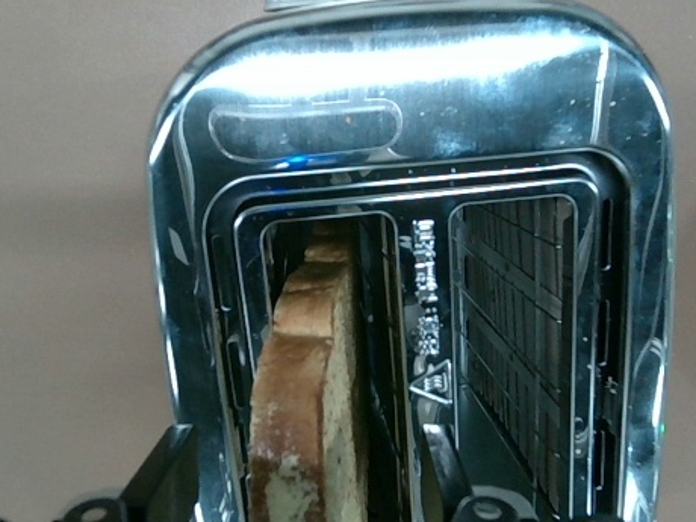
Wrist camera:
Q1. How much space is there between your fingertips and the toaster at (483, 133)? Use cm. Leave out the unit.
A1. 10.0

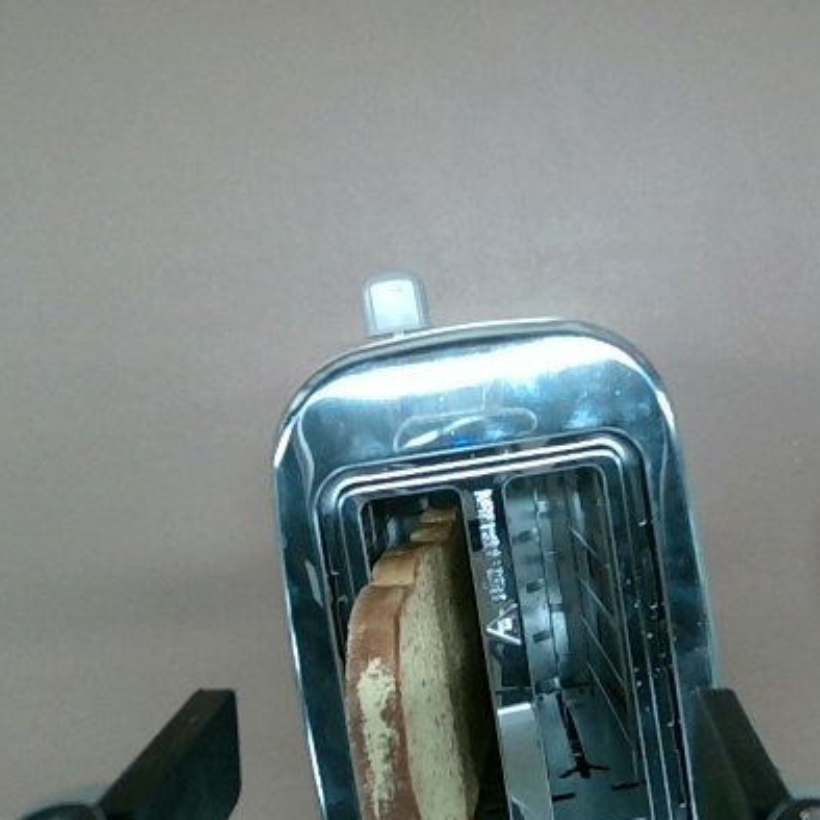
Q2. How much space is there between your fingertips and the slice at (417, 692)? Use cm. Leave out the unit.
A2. 10.5

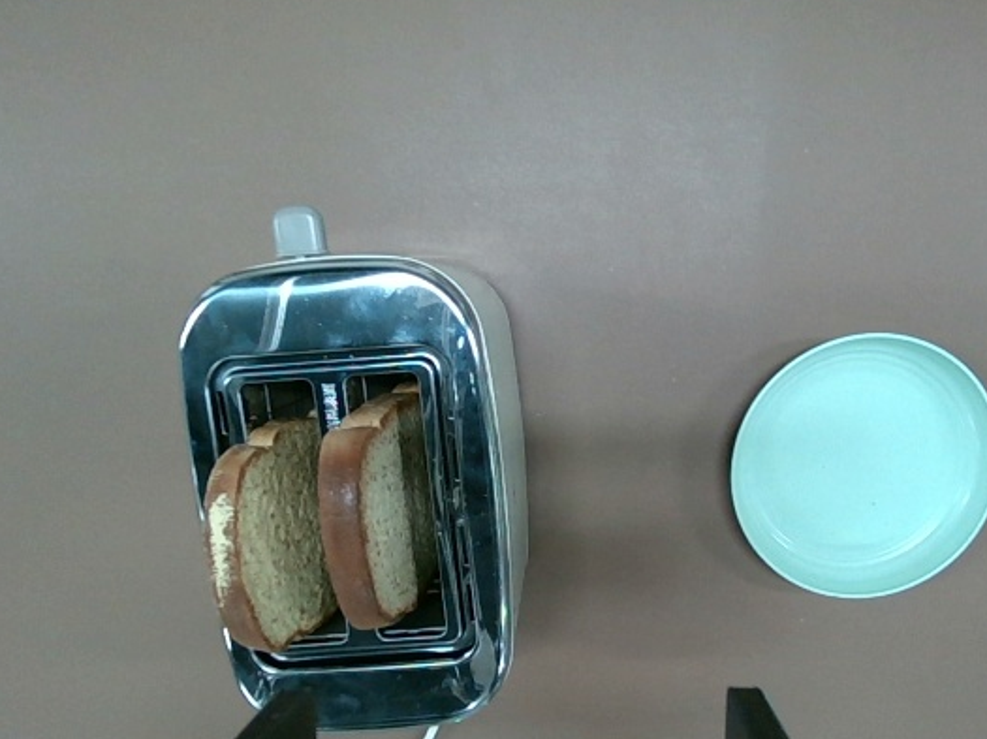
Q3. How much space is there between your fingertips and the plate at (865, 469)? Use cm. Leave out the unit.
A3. 44.7

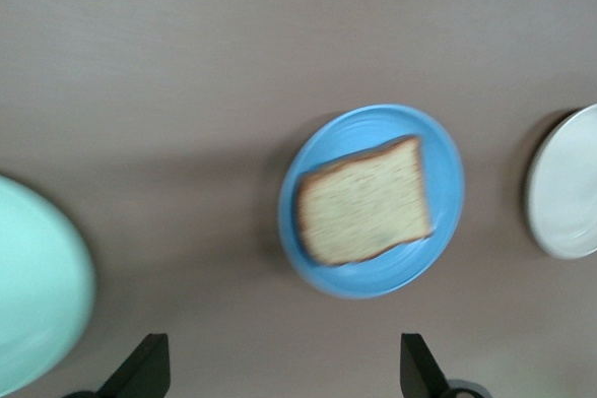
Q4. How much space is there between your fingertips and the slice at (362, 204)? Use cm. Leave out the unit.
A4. 23.7

